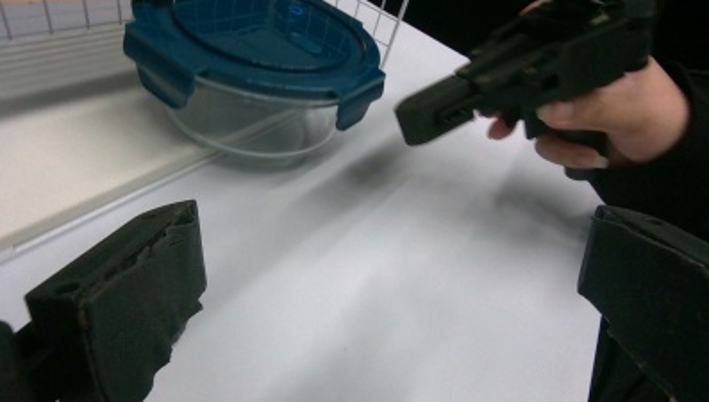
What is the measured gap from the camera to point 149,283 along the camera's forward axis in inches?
2.66

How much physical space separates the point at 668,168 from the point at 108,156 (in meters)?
0.334

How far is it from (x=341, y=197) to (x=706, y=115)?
0.223 metres

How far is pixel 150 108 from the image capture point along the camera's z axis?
25.9cm

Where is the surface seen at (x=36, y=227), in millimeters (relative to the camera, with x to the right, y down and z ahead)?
(-151, 13, 183)

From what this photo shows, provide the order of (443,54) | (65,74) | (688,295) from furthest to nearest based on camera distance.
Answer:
(443,54)
(65,74)
(688,295)

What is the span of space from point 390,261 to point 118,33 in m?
0.279

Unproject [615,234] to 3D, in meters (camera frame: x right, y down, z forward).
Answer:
(0.053, 0.007, 0.079)

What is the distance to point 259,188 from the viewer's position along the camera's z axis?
0.844 ft

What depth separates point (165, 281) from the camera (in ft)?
0.238

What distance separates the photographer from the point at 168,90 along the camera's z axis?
202mm

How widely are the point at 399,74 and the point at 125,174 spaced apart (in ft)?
1.035

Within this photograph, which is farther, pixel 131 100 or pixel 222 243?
pixel 131 100

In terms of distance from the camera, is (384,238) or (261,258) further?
(384,238)

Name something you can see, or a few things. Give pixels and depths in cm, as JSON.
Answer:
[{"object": "box", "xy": [254, 74], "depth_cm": 20.1}]

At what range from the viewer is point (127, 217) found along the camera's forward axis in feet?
0.701

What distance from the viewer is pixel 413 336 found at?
213 mm

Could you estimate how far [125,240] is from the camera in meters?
0.069
